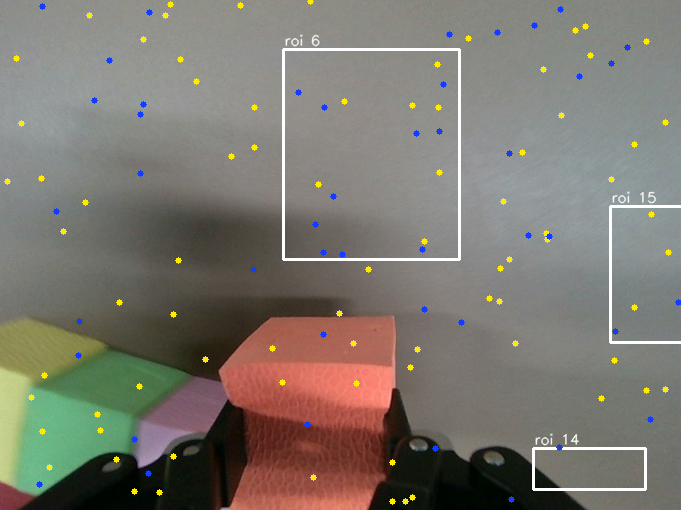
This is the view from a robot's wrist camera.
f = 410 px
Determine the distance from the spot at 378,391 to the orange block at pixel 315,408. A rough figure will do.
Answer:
2 cm
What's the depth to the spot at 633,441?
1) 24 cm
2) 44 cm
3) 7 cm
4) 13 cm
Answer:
1
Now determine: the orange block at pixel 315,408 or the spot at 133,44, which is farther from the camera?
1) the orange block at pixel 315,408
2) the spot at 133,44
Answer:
2
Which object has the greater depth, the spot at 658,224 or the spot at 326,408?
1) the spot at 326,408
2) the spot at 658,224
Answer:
2
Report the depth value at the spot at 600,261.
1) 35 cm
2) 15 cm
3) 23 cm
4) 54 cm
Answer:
3
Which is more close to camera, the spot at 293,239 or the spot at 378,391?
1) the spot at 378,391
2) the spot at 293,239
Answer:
1
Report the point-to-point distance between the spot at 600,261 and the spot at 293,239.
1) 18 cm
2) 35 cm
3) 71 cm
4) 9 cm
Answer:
1
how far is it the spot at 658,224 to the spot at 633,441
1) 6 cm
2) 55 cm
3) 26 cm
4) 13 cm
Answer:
4
